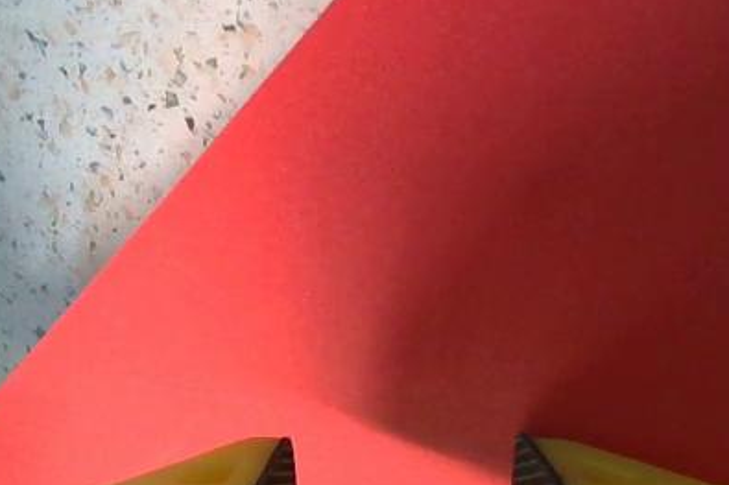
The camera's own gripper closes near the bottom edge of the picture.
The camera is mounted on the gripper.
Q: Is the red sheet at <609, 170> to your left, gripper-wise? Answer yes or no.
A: no
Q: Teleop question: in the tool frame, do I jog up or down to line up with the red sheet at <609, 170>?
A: up
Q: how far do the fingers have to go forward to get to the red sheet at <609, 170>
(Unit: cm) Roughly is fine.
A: 1cm
